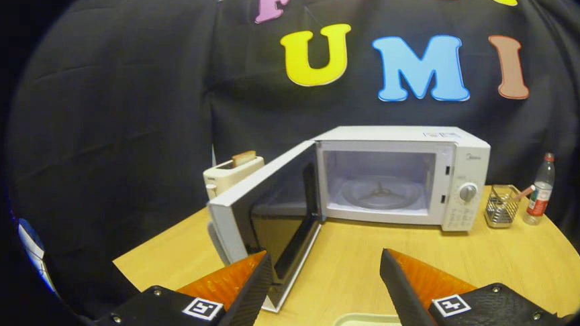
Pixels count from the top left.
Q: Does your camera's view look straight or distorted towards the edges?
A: Distorted, like a wide-angle lens
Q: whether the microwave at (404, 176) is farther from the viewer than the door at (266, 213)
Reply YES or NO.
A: YES
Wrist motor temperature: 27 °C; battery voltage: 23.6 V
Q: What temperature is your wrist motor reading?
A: 27 °C
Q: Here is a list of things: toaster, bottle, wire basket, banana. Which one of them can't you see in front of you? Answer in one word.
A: Banana
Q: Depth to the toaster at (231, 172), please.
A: The depth is 630 millimeters.
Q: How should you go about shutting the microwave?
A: Push its door gently on the outer side, swinging it around the hinge until it latches.
